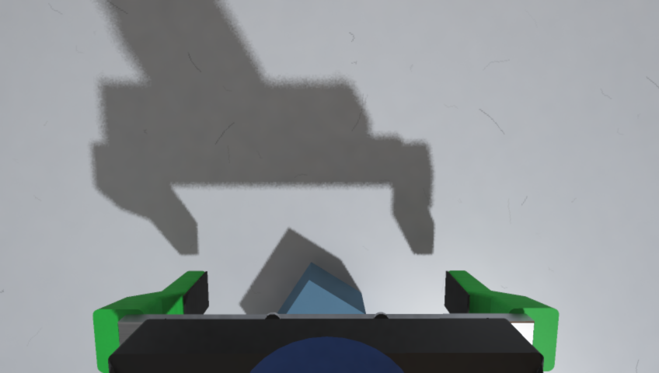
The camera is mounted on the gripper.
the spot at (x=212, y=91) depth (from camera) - 17.1 centimetres
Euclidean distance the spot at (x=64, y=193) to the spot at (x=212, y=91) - 8.9 centimetres
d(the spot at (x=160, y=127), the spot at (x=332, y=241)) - 9.9 centimetres
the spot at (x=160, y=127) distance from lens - 17.3 centimetres
